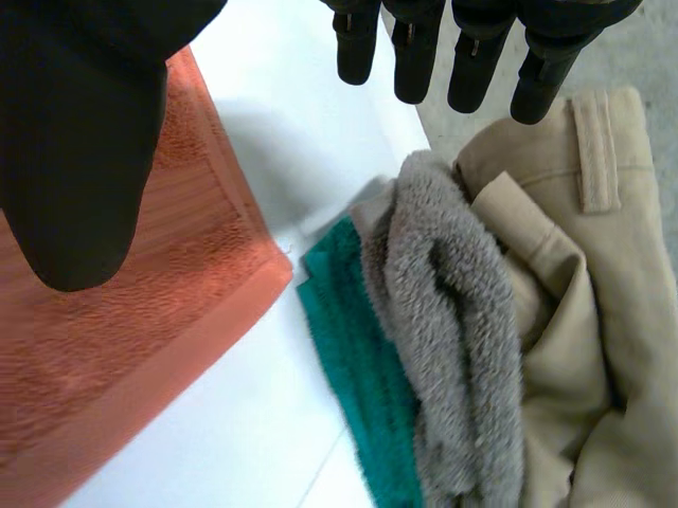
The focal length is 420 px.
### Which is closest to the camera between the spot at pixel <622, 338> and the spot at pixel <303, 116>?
the spot at pixel <622, 338>

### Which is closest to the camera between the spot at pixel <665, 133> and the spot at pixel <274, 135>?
the spot at pixel <274, 135>

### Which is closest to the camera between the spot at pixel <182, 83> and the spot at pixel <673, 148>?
the spot at pixel <182, 83>

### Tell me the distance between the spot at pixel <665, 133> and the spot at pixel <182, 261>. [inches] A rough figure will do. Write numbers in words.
twenty-two inches

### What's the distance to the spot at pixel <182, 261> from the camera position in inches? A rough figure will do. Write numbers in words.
six inches

